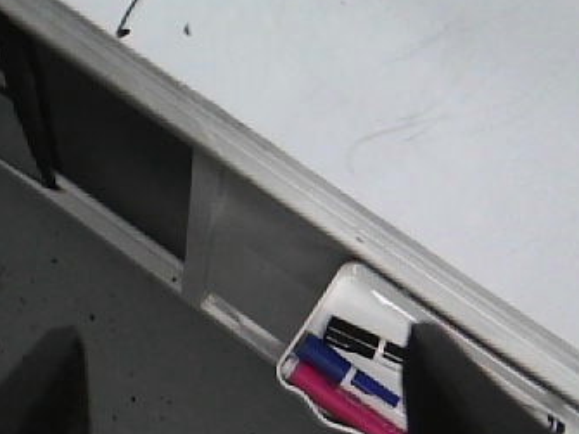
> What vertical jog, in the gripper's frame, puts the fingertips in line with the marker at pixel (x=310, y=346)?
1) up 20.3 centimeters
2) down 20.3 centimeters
2
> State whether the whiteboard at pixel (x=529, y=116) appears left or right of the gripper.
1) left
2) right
2
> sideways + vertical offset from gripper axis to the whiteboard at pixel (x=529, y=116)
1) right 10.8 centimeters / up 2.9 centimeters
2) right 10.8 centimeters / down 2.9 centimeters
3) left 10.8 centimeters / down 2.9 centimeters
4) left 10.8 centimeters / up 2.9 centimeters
2
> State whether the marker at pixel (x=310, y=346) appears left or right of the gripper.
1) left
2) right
2
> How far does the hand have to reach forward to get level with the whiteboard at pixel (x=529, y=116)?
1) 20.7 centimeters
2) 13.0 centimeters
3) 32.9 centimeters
1
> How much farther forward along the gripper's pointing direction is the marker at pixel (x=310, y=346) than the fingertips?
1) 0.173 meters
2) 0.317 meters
2
